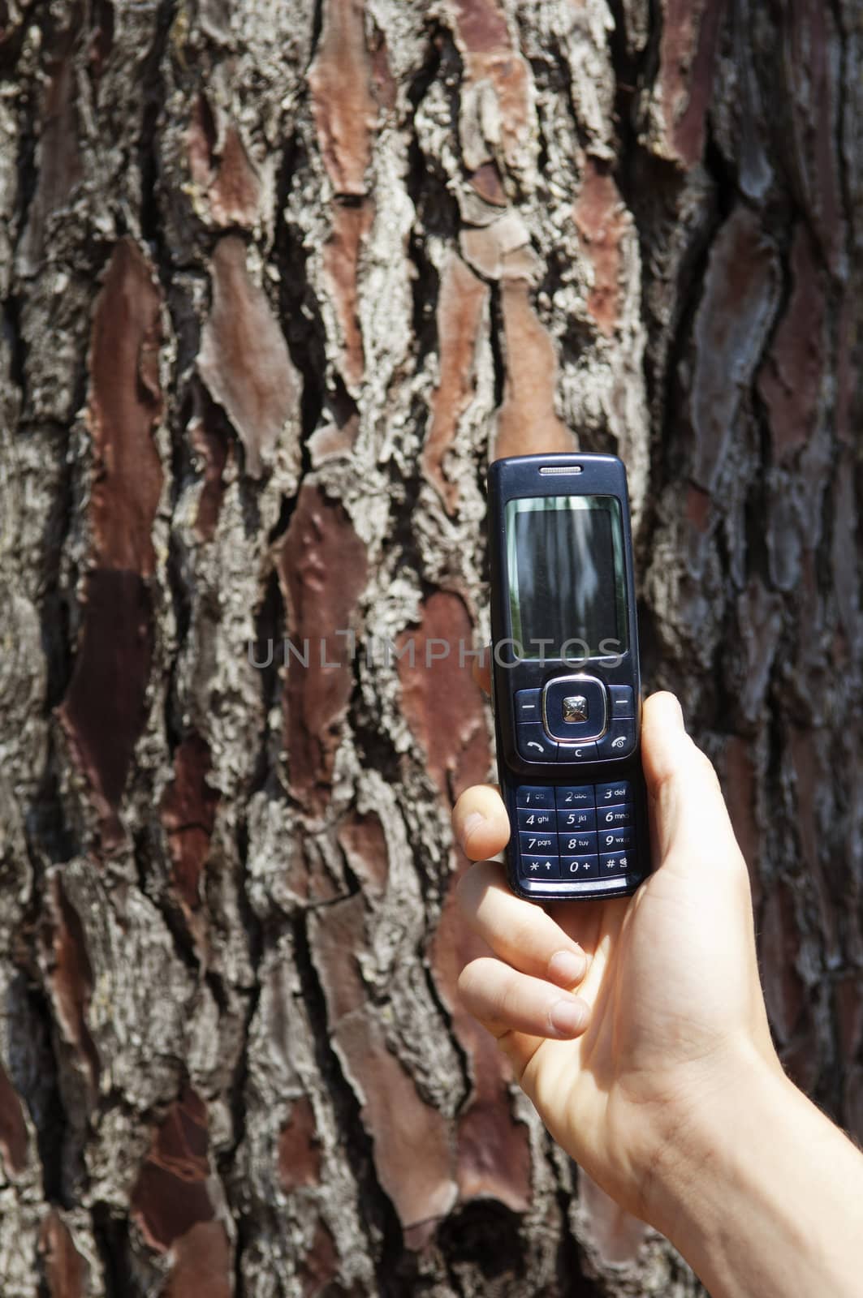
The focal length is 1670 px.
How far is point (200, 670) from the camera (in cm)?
54.7
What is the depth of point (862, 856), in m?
0.61
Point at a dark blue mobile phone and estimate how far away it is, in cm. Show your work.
Location: (567, 676)
Endpoints: (555, 458), (579, 895)
Size in the image = √((579 − 555)² + (895 − 458)²) = 438 px
Actual size ≈ 13.3 cm
Distance from the camera = focal length × actual size / size in the image = 1670 × 13.3 / 438 = 50.7 cm
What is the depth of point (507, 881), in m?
0.51
